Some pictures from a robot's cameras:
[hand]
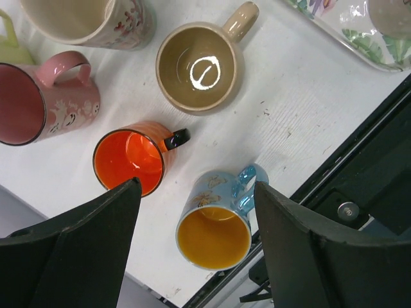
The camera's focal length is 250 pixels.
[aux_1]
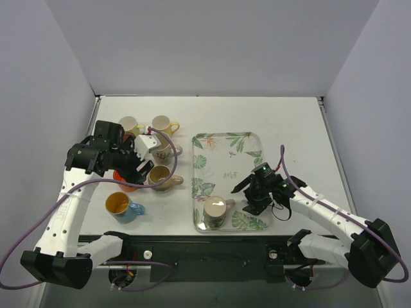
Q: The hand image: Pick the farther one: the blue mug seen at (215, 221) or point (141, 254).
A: Point (141, 254)
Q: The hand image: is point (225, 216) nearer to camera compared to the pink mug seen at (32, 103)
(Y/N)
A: N
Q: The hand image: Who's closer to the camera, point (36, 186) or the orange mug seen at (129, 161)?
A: The orange mug seen at (129, 161)
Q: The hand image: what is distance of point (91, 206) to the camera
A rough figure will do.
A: 101 millimetres
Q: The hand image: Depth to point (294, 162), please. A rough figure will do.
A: 360 millimetres
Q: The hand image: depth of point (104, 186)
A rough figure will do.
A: 308 millimetres
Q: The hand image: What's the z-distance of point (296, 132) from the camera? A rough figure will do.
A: 349 millimetres
